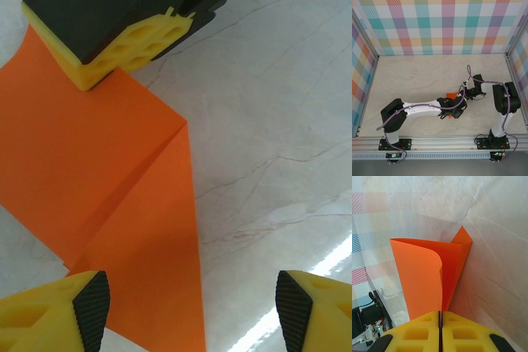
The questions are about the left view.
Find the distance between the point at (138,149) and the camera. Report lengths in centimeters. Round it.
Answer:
It's 15cm away.
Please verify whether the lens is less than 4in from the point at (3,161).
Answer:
Nope.
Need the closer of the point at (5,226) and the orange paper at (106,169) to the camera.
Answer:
The orange paper at (106,169) is nearer the lens.
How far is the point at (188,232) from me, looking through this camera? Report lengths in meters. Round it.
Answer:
The depth is 0.15m.
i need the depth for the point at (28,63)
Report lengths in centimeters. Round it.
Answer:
It's roughly 16cm from the lens.
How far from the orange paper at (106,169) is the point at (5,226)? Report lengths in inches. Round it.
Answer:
I get 3in.
